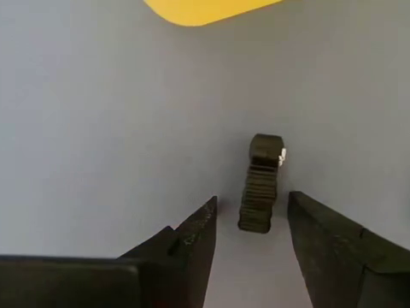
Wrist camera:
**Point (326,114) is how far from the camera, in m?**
around 0.104 m

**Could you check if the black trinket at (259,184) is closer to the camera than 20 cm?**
yes

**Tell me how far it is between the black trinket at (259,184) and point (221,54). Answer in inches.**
around 2.0 in

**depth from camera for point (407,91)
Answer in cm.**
around 10.1 cm

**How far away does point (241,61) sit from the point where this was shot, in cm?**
around 10.5 cm

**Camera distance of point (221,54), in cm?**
around 10.5 cm

